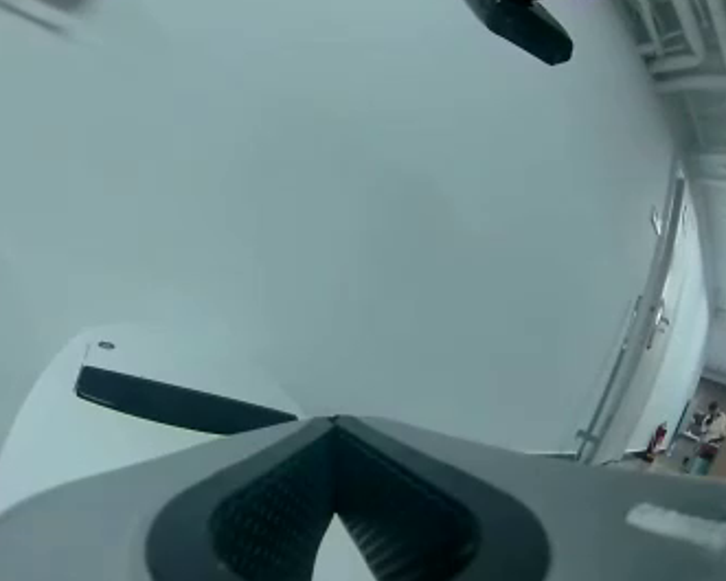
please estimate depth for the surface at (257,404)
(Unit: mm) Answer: 447
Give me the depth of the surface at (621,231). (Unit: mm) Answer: 1420
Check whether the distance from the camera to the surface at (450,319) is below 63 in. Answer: yes
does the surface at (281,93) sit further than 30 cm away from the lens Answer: yes
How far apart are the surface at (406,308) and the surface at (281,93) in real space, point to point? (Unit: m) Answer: 0.558
